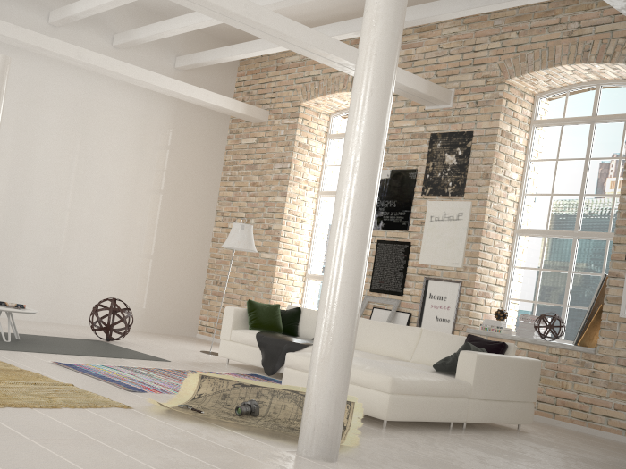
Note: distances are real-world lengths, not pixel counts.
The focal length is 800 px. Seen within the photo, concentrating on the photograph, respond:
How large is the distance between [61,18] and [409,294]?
5.77 m

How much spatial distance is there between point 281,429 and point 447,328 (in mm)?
4709

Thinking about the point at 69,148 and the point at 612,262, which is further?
the point at 69,148

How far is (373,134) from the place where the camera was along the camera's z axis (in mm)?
4751

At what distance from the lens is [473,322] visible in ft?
31.7

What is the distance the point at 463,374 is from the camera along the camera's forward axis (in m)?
7.11

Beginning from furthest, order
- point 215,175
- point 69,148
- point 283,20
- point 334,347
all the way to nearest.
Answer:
point 215,175
point 69,148
point 283,20
point 334,347

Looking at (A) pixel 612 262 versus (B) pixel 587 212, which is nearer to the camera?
(A) pixel 612 262

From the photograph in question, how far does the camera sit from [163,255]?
12.2 metres

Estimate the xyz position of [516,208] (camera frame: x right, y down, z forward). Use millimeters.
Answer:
(2367, -296, 10162)

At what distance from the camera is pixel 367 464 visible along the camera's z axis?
4790 millimetres

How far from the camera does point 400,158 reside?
10636 mm

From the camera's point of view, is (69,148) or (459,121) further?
(69,148)

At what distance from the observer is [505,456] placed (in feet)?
19.9

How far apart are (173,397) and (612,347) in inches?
186

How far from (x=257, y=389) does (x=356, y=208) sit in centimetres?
200

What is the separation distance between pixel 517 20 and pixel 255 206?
449 centimetres

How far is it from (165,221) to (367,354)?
515 centimetres

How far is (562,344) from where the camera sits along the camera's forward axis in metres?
8.82

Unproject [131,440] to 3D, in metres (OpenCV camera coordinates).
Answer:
(-0.97, 1.12, 4.18)

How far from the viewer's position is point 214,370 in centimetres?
836

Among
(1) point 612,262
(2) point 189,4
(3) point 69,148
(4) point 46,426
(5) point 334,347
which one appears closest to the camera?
(4) point 46,426

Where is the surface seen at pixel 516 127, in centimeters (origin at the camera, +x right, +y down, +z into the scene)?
(233, -125, 1006)
